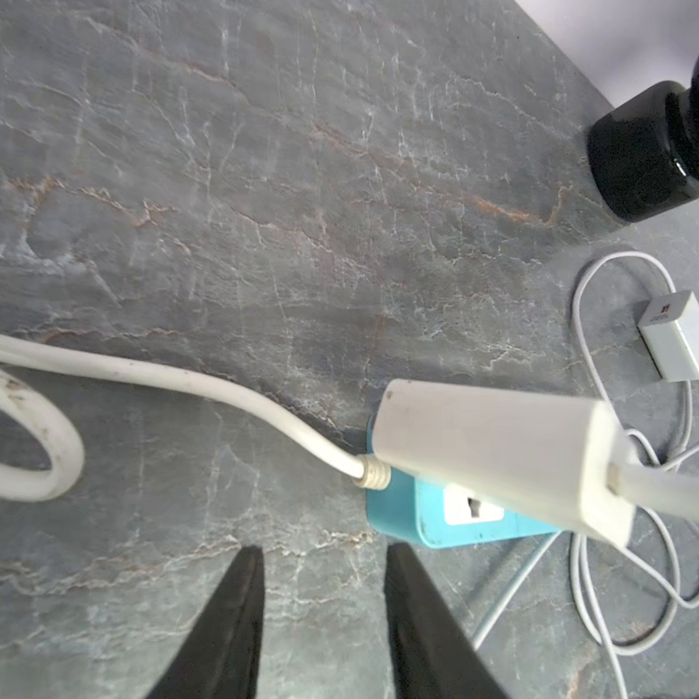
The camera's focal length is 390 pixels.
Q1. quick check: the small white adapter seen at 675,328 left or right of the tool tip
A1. It's right for the small white adapter seen at 675,328.

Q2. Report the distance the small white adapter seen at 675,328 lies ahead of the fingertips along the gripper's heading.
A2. Roughly 0.209 metres ahead of the tips.

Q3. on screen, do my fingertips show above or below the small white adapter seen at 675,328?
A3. In the photo, the fingertips are below the small white adapter seen at 675,328.

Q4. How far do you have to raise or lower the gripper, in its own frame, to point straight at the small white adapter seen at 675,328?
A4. The up/down move of the end effector in its own frame that lines it up with the small white adapter seen at 675,328 is 0.037 metres down.

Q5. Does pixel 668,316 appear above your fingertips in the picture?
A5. Yes.

